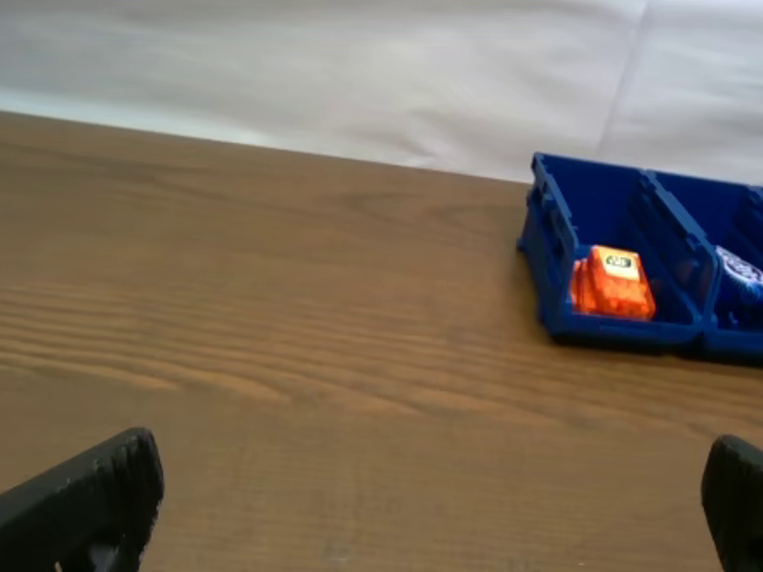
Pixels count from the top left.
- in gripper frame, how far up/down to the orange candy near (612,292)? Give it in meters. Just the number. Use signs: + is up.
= -0.117
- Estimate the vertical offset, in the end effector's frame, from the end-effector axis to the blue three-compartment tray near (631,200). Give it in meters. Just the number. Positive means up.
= -0.095
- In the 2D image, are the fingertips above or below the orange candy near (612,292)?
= below
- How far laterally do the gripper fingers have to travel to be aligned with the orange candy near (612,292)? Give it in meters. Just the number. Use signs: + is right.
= 0.113
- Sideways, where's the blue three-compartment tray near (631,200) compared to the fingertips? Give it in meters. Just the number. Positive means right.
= 0.155
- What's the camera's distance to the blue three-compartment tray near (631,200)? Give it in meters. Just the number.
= 0.480
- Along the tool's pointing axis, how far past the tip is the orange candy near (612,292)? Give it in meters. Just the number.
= 0.270
